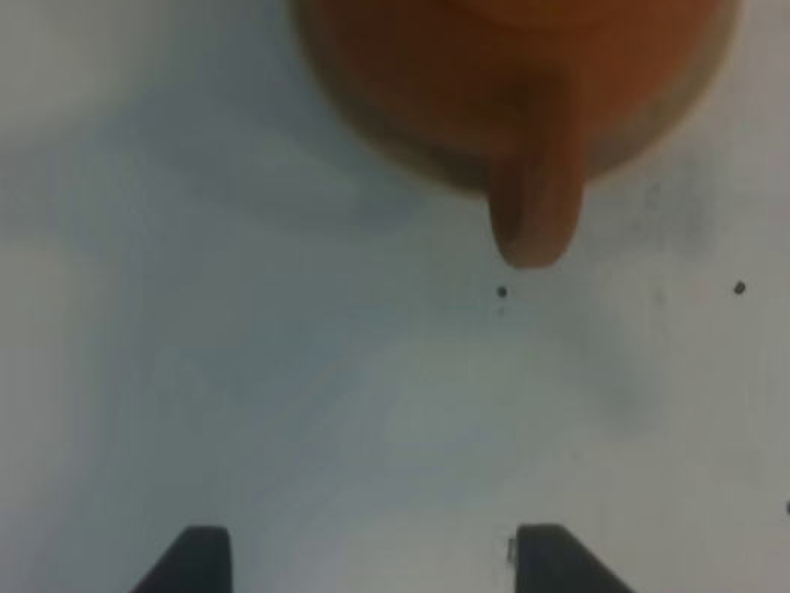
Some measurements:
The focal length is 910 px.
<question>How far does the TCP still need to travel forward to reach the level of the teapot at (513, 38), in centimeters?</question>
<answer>Roughly 8.4 cm ahead of the tips.</answer>
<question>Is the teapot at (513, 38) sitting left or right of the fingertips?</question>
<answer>I'd say right.</answer>
